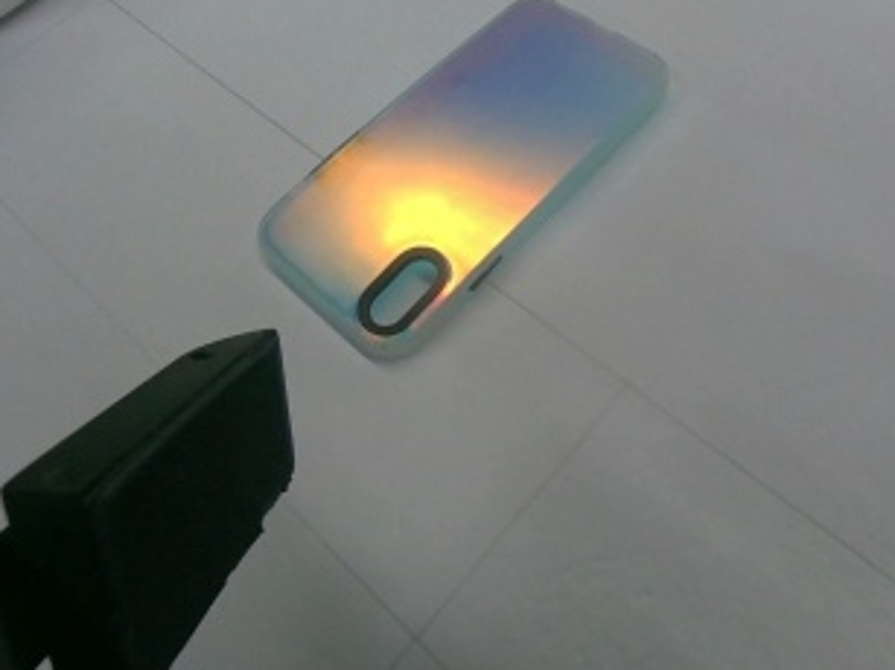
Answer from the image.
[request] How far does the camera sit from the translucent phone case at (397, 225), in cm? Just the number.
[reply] 21.8
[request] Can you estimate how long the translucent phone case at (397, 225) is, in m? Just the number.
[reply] 0.153
